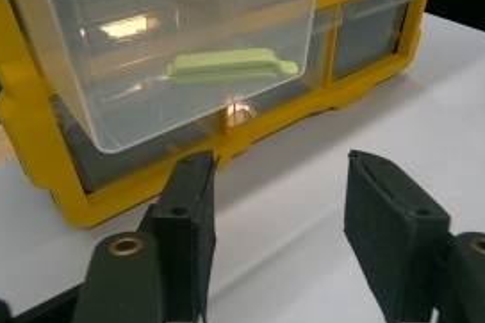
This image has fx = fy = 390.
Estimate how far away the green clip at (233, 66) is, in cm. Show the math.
Real size ≈ 1.3 cm
Opposite edges: (232, 50), (234, 78)
Apparent size = √((234 - 232)² + (78 - 50)²) = 28 px
Distance = focal length × real size / apparent size = 390 × 1.3 / 28 = 18.1 cm
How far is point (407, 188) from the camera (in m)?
0.084
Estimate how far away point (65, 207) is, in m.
0.248
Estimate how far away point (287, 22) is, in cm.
19.1
